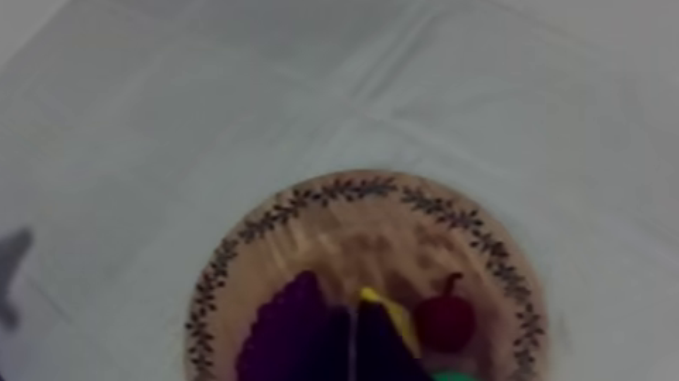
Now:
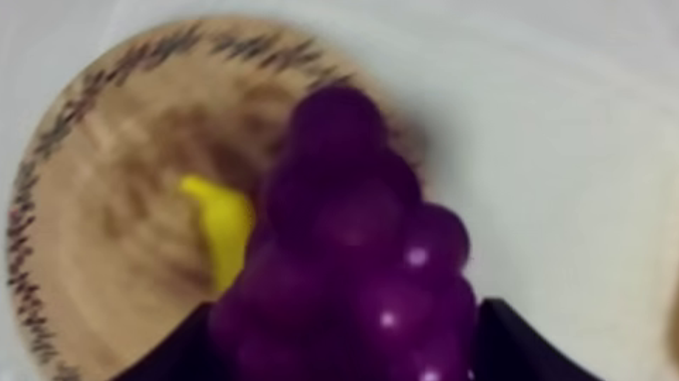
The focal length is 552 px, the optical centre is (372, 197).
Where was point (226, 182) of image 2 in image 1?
[395, 300]
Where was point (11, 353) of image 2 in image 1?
out of view
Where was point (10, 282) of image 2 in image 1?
[188, 326]
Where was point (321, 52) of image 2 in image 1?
[482, 221]
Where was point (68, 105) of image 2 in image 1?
[276, 207]
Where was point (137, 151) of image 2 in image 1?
[327, 259]
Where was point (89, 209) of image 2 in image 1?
[275, 291]
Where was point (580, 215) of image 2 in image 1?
[649, 375]
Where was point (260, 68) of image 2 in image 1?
[437, 222]
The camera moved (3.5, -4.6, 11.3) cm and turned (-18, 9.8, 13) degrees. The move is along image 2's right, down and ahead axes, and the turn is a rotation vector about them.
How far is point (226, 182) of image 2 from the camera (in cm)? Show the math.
Match in image 1: (395, 300)
Lens distortion: small
Without the rotation = (395, 300) rotated by (18, -9.8, -13) degrees = (303, 129)
Disparity in x = 303 - 226 = 77 px
Pixels from centre = 303 - 372 = -69 px
Depth = (focal length * move right - pixels from centre * move ahead) / disparity = (552 * 3.5 - (-69) * 11.3) / 77 = (1932 - (-779.7)) / 77 = 2711.7 / 77 = 35.2 cm
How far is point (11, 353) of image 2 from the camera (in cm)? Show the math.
Match in image 1: out of view, so can't triangulate
Estimated depth ~ 33.7 cm
